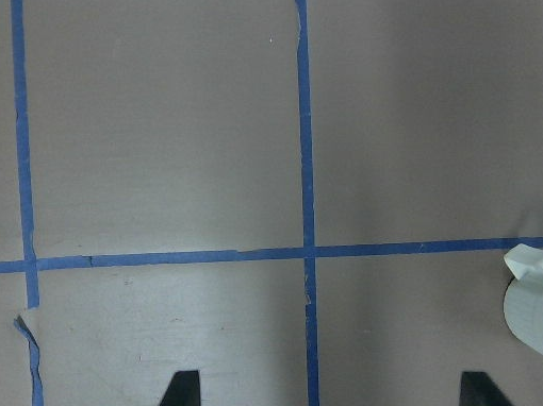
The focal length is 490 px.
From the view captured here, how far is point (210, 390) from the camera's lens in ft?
1.42

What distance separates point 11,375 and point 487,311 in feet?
1.39

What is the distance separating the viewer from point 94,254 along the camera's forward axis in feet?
1.41

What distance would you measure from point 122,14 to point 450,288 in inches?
14.66

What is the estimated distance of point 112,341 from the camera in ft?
1.42

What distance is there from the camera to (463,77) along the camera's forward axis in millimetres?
433

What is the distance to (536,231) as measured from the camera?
43.8cm

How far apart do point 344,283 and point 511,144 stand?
19.5 centimetres

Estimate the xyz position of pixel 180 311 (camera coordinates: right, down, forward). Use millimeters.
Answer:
(-79, 95, 432)

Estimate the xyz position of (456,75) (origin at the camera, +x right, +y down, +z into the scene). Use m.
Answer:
(0.163, -0.112, 0.433)

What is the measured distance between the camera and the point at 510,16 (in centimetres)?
43.3

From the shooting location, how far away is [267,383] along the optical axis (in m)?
0.43

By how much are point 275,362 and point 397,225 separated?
163mm

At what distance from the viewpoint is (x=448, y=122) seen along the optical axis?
434 millimetres

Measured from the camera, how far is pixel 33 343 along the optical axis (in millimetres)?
430

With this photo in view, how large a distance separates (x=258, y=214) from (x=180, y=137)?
0.308 ft

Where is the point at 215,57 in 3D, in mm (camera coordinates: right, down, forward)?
(-48, -125, 429)

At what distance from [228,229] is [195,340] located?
102 mm
